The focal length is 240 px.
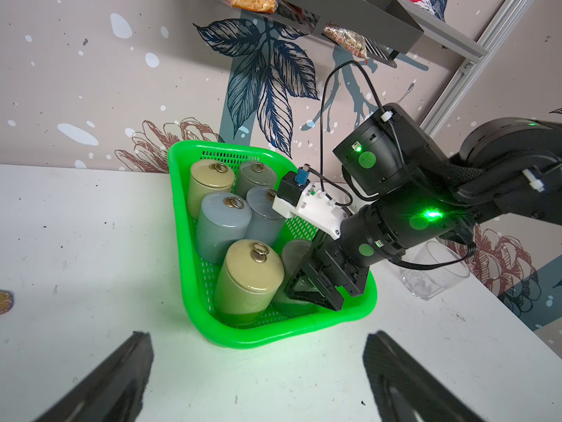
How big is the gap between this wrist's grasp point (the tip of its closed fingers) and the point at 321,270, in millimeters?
194

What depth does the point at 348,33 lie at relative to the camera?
36.1cm

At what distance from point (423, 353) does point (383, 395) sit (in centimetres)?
41.6

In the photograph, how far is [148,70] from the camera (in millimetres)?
420

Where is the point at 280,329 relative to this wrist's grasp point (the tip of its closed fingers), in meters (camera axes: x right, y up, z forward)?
(0.007, -0.064, 0.147)

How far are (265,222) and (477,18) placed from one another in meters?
0.763

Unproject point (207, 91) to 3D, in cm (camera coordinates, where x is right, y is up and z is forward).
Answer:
(-16.0, 24.0, 49.1)

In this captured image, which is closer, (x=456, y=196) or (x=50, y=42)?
(x=456, y=196)

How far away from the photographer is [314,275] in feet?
0.918

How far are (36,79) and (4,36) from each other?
0.058m

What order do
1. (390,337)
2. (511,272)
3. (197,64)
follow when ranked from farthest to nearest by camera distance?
(511,272) > (197,64) > (390,337)

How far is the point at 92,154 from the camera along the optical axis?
1.488ft

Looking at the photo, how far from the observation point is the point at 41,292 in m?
0.263

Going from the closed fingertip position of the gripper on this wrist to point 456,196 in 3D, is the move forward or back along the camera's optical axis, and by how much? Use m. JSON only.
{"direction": "forward", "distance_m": 0.107}

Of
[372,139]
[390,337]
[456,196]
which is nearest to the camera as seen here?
[390,337]

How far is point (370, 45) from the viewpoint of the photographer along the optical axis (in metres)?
0.409

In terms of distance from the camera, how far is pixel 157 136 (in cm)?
49.4

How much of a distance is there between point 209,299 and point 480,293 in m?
0.640

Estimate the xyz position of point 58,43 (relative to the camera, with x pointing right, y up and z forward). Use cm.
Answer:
(-35.8, 25.3, 34.2)

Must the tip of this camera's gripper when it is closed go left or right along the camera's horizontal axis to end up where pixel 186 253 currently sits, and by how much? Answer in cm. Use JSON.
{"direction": "left", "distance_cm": 10.1}

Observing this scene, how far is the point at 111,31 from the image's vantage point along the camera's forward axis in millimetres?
365

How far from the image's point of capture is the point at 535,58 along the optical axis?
2.031 feet

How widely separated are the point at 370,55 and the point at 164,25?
0.363m

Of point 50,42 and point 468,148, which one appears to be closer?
point 468,148

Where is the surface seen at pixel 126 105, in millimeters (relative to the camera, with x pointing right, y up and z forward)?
(-306, 195, 435)

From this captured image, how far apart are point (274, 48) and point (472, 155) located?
445 millimetres

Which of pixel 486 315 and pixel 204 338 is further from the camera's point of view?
pixel 486 315
